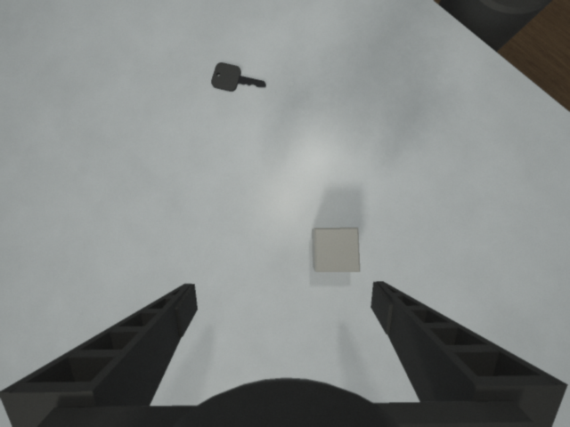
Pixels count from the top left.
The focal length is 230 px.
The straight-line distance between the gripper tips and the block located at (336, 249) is 0.073 meters.
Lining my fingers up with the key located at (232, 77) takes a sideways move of 0.053 meters to the left.
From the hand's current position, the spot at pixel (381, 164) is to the right.
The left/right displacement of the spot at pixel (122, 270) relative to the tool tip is 0.159 meters to the left.
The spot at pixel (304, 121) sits 0.235 meters from the camera.
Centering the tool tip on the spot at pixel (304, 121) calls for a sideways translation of 0.021 meters to the right.
